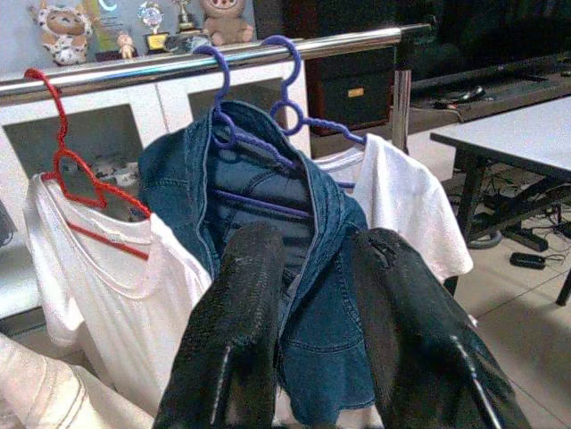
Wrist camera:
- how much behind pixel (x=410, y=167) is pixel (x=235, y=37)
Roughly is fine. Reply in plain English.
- Behind pixel (x=410, y=167), at a greater camera distance, sits pixel (x=235, y=37), by 637 millimetres.
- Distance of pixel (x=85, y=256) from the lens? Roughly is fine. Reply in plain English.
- The estimated depth of pixel (x=85, y=256) from the camera is 408 millimetres.
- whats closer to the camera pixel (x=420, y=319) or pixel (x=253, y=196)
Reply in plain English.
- Between pixel (x=420, y=319) and pixel (x=253, y=196), the one closer to the camera is pixel (x=420, y=319).
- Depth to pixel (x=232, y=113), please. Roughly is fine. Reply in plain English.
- The camera sees pixel (x=232, y=113) at a depth of 367 millimetres.
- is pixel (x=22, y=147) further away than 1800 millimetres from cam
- no
